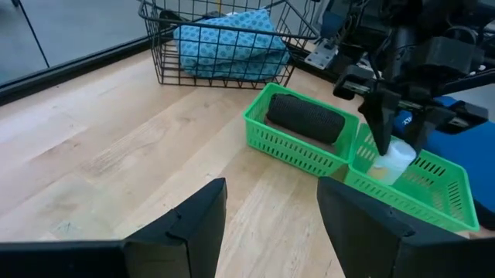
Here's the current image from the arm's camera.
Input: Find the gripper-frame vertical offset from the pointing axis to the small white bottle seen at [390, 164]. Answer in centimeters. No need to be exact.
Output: down: 7
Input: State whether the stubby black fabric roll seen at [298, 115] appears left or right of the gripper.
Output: right
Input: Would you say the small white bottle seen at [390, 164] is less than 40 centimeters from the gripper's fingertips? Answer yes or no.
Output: Yes
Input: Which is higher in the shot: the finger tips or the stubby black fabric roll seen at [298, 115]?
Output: The stubby black fabric roll seen at [298, 115]
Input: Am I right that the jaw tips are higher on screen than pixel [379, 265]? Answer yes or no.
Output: Yes
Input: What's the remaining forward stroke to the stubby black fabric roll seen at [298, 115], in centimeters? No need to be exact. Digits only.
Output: 25
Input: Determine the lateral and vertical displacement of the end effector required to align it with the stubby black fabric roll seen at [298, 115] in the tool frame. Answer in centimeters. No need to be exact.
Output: right: 6, down: 3
